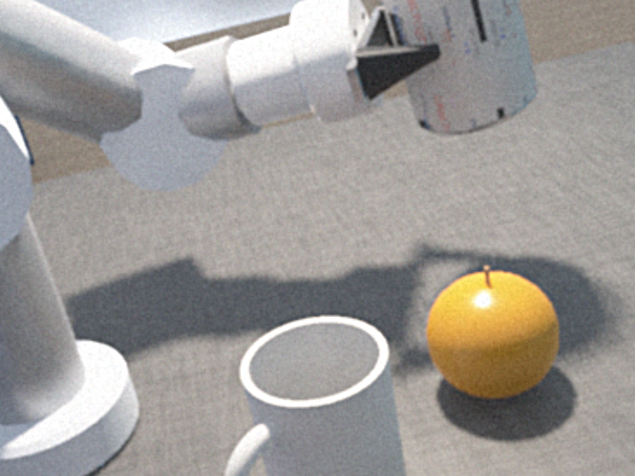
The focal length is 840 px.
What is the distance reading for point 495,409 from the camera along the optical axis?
0.456 m

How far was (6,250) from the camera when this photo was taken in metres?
0.418

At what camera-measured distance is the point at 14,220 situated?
15.63 inches

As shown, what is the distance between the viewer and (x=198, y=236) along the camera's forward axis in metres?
0.713

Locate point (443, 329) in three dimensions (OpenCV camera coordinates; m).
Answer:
(0.067, 0.049, 0.444)

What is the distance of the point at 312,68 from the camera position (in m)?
0.493

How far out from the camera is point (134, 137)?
523 mm

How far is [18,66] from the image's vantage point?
44.1cm

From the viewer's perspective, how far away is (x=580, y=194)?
663 millimetres

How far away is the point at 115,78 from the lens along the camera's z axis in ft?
1.625
